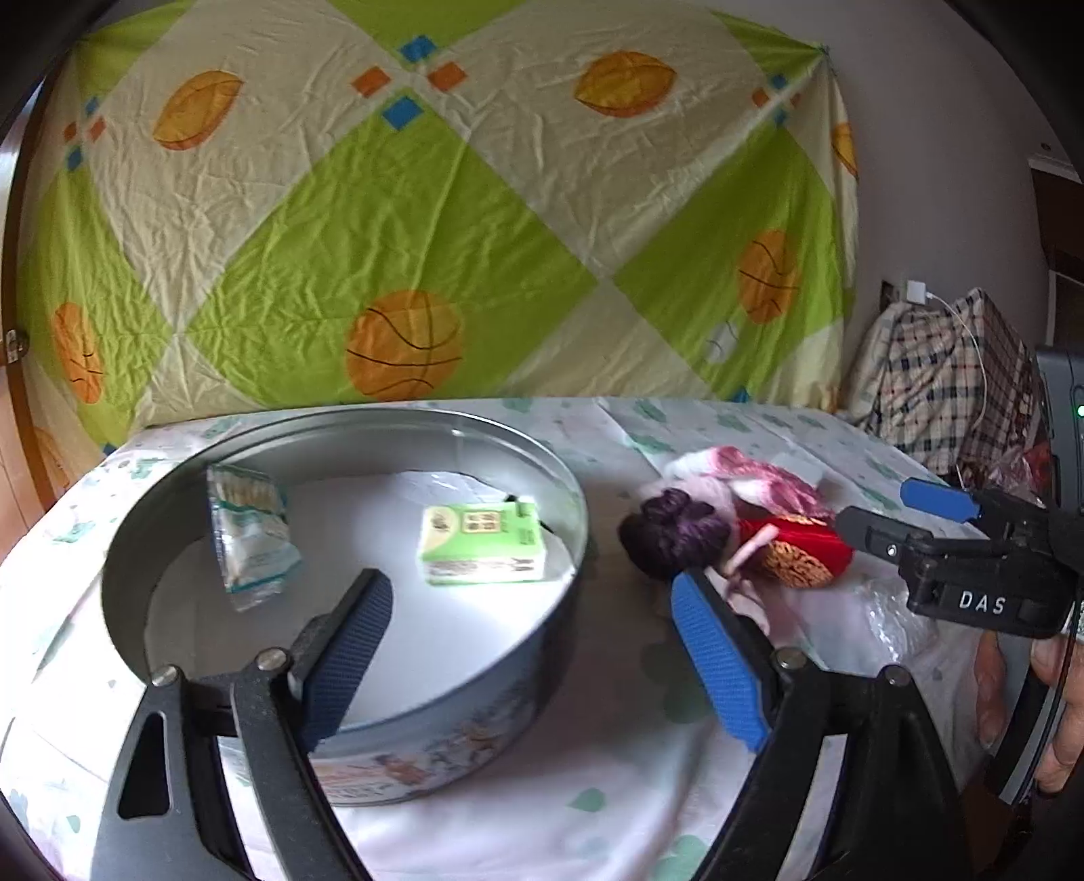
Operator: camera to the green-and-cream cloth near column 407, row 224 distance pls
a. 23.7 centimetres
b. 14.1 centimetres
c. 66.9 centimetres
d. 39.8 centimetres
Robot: d
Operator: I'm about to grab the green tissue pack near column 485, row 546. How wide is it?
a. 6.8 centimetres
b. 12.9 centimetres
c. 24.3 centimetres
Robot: a
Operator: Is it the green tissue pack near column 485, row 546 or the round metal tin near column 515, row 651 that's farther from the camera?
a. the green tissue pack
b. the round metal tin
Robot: a
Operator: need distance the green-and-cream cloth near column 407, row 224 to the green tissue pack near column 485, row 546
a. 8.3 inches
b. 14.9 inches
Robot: b
